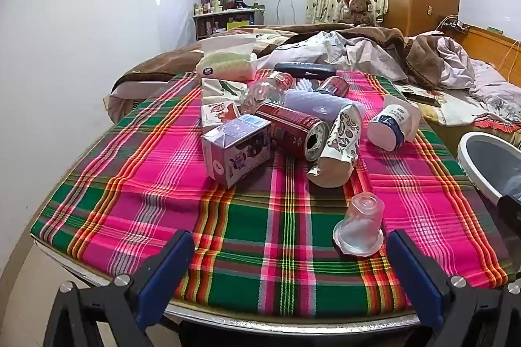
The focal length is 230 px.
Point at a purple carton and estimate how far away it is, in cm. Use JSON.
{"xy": [236, 150], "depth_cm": 21.7}
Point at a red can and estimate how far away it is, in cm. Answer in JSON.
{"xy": [296, 129], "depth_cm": 24.5}
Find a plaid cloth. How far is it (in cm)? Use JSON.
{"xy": [255, 237], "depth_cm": 18.9}
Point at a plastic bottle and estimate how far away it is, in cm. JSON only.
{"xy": [270, 88], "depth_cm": 33.7}
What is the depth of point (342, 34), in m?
0.874
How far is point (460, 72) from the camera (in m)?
0.803
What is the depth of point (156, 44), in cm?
153.7
